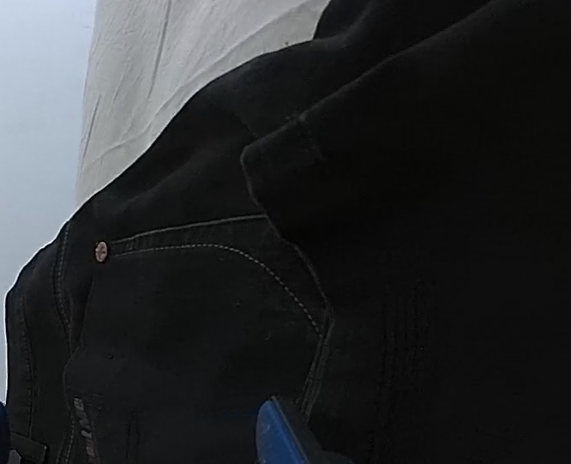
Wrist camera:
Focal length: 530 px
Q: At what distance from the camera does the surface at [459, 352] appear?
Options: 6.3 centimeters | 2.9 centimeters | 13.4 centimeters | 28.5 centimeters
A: 13.4 centimeters
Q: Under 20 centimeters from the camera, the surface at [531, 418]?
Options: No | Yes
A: Yes
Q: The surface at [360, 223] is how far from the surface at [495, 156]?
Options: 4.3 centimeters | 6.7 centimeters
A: 4.3 centimeters
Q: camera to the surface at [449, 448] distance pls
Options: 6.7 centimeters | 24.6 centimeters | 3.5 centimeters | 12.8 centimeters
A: 12.8 centimeters
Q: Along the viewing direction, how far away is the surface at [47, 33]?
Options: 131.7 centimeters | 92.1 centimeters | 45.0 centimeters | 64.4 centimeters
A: 131.7 centimeters
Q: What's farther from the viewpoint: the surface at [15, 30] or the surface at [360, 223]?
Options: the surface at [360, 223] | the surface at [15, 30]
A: the surface at [15, 30]
